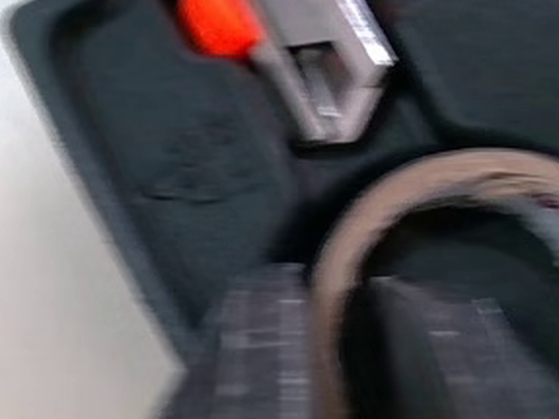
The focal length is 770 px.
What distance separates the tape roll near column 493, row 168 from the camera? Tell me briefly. Close to 110 mm.
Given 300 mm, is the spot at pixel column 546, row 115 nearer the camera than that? Yes
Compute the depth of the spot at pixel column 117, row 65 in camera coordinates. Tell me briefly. Depth: 115 mm.
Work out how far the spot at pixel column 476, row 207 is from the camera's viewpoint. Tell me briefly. 112 mm.
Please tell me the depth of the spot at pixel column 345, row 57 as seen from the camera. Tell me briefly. The spot at pixel column 345, row 57 sits about 109 mm away.
